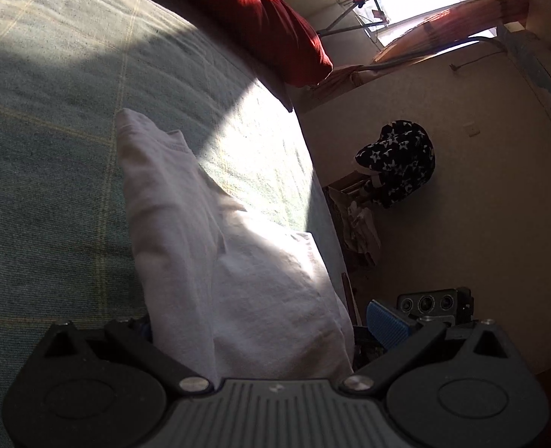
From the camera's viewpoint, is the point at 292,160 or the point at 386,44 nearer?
the point at 292,160

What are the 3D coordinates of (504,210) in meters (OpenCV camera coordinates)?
(1.226, -0.089, 1.145)

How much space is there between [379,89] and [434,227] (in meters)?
0.95

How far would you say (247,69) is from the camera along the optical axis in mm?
537

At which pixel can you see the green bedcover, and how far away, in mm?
(53,131), 141 mm

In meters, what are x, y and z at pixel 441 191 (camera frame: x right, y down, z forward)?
(0.898, -0.186, 1.340)

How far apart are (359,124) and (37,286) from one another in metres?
1.78

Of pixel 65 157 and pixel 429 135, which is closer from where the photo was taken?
pixel 65 157

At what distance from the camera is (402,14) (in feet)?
5.53

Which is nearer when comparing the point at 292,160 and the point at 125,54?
the point at 125,54

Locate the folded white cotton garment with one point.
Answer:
(212, 252)

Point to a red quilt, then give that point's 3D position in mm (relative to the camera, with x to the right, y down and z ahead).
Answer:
[264, 22], at (-27, -505, 575)

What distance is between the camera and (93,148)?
0.552 feet

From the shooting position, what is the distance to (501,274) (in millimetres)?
1104

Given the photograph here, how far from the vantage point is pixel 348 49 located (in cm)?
181.8

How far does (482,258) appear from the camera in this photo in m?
1.17

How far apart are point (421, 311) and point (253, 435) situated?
0.30m

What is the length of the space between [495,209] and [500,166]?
25.6 centimetres

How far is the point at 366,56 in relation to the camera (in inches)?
67.80

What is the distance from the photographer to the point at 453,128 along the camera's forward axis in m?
1.34
